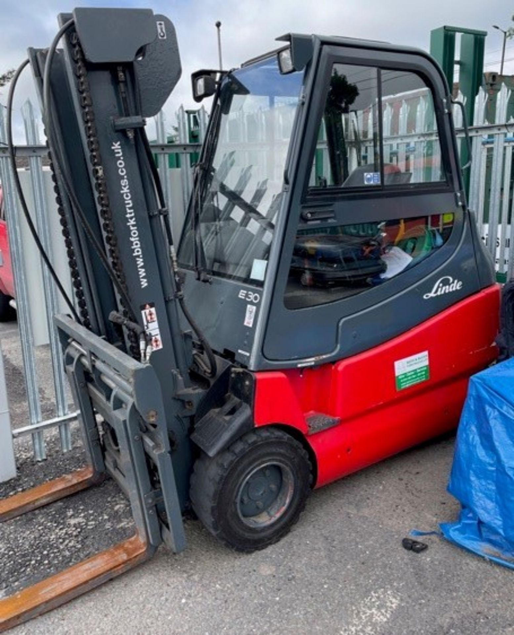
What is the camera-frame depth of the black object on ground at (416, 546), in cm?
261.7
